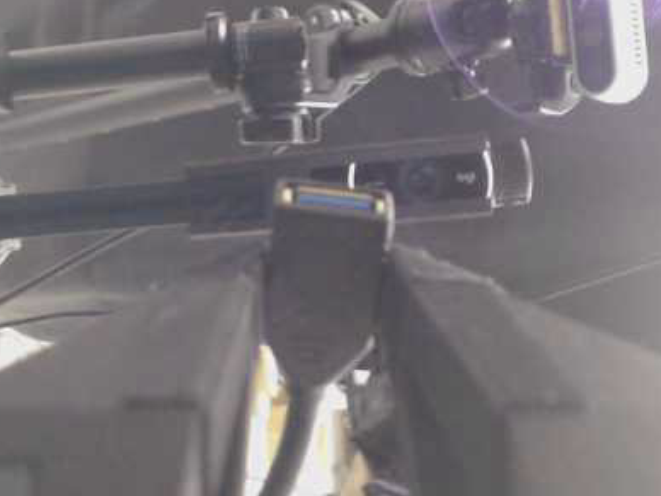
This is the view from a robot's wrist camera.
the spot at column 367, row 108 depth value:
78.9 cm
the spot at column 649, row 236 ↔ the spot at column 557, row 154 distance:
8.8 cm
range the spot at column 348, row 210 to the spot at column 367, row 108:
64.1 cm
the spot at column 486, row 63 observed depth:
53.5 cm
depth to the spot at column 557, row 154:
79.8 cm
which nearer the spot at column 310, row 91 vs the spot at column 649, row 236:
The spot at column 310, row 91
